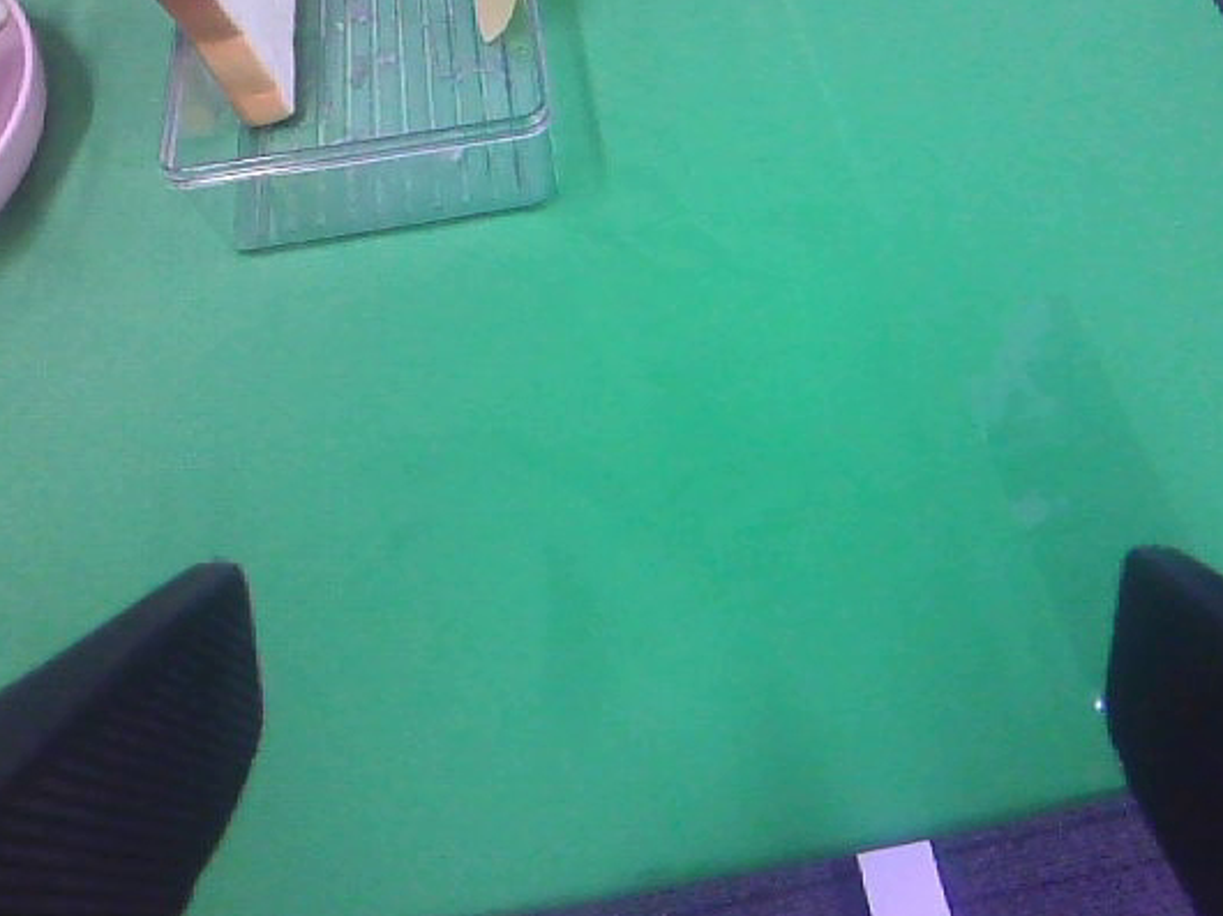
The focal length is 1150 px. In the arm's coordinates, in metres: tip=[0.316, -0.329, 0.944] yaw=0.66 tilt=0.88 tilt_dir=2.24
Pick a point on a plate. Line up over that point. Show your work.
Plate: pixel (8, 118)
Spot straight below the gripper: (671, 849)
Offset right in the picture ≈ -0.256 m
Offset up in the picture ≈ 0.266 m
Picture right, in the arm's axes = (cos(yaw), sin(yaw)) = (cos(0.66), sin(0.66)) = (0.790, 0.613)
Picture up, in the arm's axes = (-sin(yaw), cos(yaw)) = (-0.613, 0.790)
Move = offset right × picture right + offset up × picture up = -0.256 × (0.790, 0.613) + 0.266 × (-0.613, 0.790) = (-0.365, 0.053) m
Target = tip + move = (0.316, -0.329) + (-0.365, 0.053) = (-0.049, -0.276) m
Length of the move = √((-0.365)² + 0.053²) = 0.369 m
Lined up before moving (within 0.02 m)? 0.369 ≥ 0.02, so no
